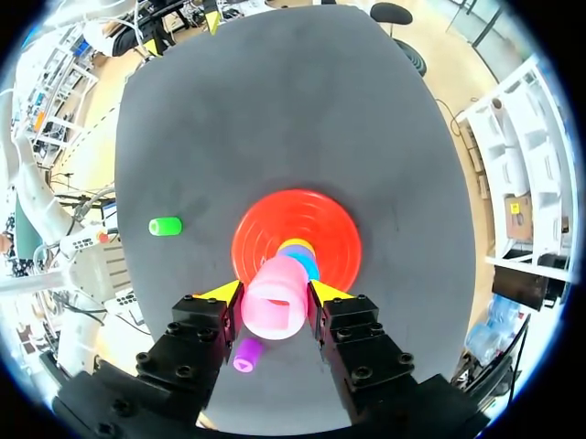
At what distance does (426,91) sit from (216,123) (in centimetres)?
38.7

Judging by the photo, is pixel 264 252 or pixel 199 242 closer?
pixel 264 252

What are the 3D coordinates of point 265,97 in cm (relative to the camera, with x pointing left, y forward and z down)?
(2.7, 26.7, -18.5)

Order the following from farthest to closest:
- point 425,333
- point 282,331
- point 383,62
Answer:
point 383,62 → point 425,333 → point 282,331

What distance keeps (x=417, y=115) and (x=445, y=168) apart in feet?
0.327

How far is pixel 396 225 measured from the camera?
0.784 feet

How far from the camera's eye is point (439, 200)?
8.99 inches

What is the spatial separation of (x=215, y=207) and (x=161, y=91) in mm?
308

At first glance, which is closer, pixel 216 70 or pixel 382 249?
pixel 382 249

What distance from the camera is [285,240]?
23.5cm

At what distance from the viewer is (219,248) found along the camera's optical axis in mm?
269

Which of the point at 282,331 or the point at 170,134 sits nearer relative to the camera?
the point at 282,331

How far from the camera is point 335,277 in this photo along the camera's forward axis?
0.747ft

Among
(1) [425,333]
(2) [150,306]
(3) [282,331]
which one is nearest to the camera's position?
(3) [282,331]

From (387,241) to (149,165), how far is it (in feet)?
1.370

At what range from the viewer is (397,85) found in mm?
239

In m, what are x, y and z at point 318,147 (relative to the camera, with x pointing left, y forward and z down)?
(-0.050, 0.255, -0.092)

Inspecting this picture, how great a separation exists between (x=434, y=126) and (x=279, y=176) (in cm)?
28.5

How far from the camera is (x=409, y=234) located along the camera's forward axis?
0.235 meters

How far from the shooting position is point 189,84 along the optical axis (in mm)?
287

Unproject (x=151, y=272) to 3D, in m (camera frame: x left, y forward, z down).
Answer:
(0.240, 0.286, 0.107)

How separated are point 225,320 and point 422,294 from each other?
0.974ft

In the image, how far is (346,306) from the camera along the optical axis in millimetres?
91
